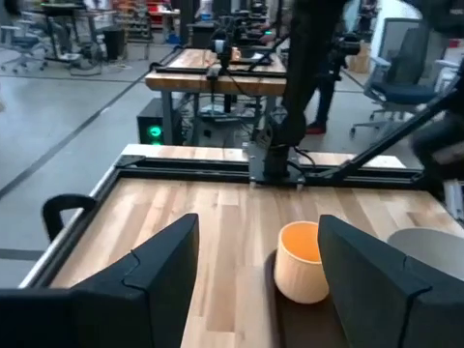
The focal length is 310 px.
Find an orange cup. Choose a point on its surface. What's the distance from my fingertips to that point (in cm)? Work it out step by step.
Where the fingertips would meet: at (264, 231), depth ≈ 11.0 cm
Orange cup: at (301, 280), depth ≈ 41.6 cm
Forward = object depth - fingertip depth = 41.6 - 11.0 = 30.6 cm
Right of the fingertips ≈ 7.8 cm
Down from the fingertips ≈ 12.0 cm
Total distance = √(forward² + right² + down²) = √(30.6² + 7.8² + 12.0²) = 33.8 cm
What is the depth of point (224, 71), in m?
1.69
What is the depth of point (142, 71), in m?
5.29
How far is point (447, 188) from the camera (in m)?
0.68
